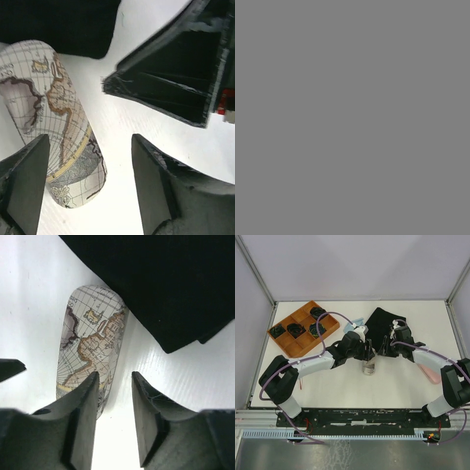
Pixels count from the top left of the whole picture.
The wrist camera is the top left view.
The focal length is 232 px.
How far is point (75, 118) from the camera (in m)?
0.203
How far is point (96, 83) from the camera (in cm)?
25.2
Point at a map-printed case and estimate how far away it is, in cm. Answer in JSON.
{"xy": [51, 122], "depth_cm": 19.1}
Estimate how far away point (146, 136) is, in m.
0.280
